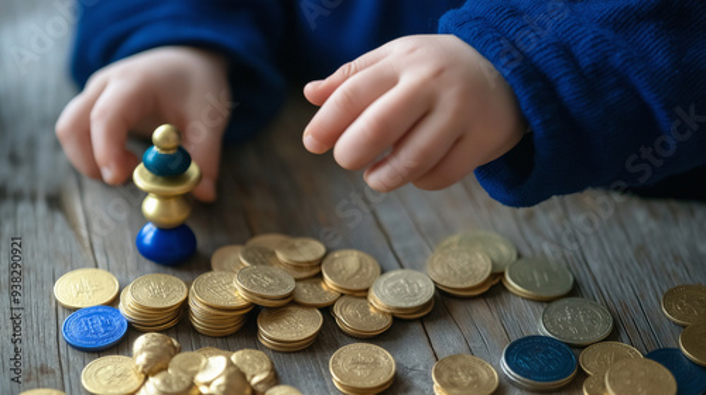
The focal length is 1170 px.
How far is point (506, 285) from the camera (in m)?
0.437
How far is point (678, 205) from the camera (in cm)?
49.0
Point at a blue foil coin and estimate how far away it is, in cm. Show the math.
Pixel: (540, 359)
Opposite edges: (503, 353), (578, 366)
Size in pixels = sqrt((578 - 503)^2 + (366 - 353)^2) = 76 px
Real size ≈ 2.6 cm
Distance from the camera = focal length * real size / size in pixels = 1170 * 2.6 / 76 = 40.0 cm
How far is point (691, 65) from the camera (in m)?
0.410
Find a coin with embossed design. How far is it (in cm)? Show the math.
Pixel: (576, 320)
Opposite edges: (541, 319), (612, 323)
Size in pixels = sqrt((612 - 541)^2 + (323 - 319)^2) = 71 px
Real size ≈ 2.5 cm
Distance from the camera = focal length * real size / size in pixels = 1170 * 2.5 / 71 = 41.2 cm
